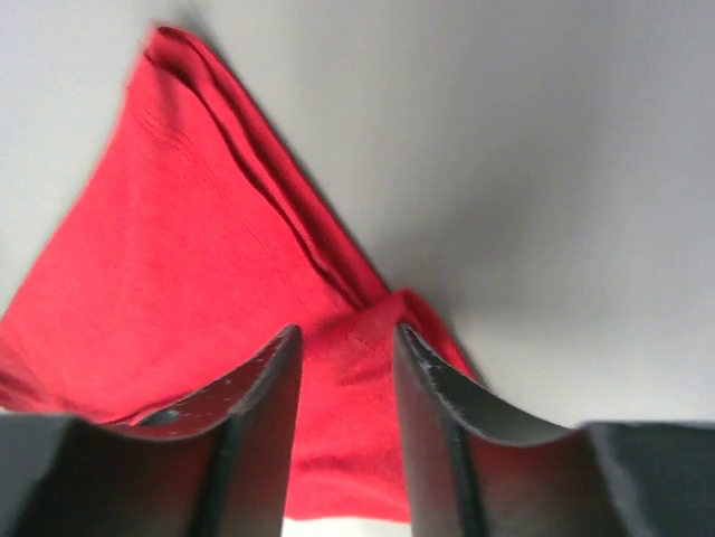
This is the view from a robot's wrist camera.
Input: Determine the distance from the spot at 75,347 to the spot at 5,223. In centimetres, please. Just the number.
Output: 10.2
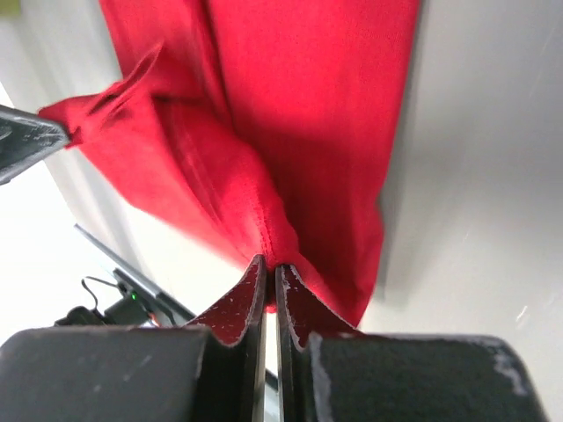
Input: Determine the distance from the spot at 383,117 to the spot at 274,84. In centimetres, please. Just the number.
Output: 6.0
